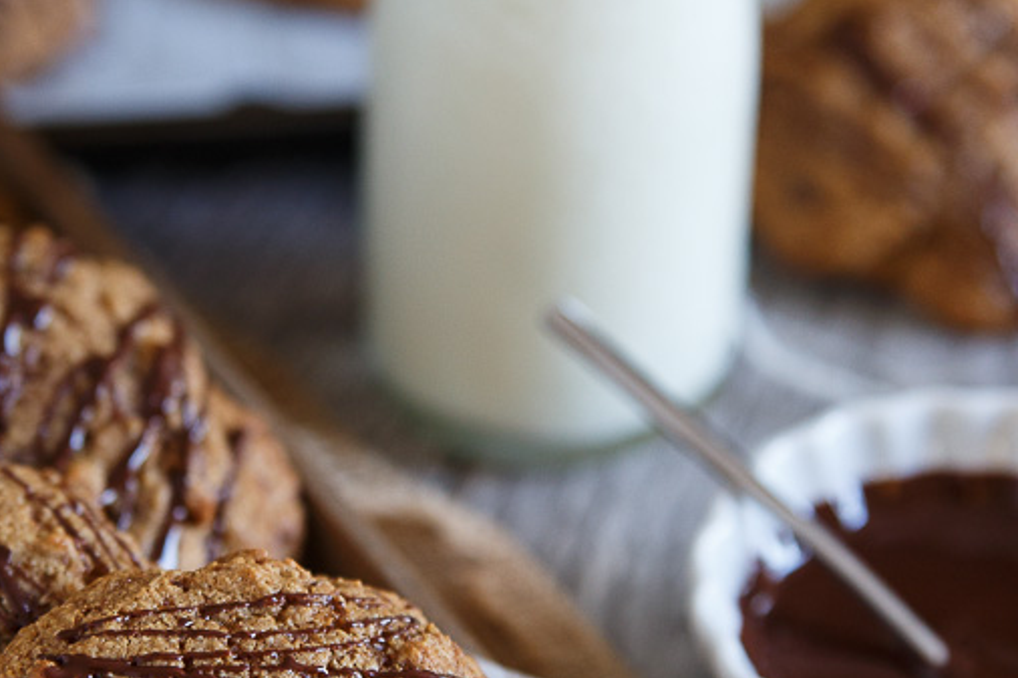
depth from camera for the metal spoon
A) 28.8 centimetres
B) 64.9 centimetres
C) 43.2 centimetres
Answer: C
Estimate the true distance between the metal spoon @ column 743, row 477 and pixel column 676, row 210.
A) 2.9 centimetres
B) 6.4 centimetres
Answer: B
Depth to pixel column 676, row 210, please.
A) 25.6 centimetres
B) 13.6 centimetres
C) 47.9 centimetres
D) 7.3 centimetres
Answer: C
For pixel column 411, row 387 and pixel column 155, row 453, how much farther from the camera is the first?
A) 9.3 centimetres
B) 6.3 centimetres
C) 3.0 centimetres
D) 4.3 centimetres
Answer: A
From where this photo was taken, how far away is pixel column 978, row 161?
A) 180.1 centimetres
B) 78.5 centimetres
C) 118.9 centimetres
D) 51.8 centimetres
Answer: D
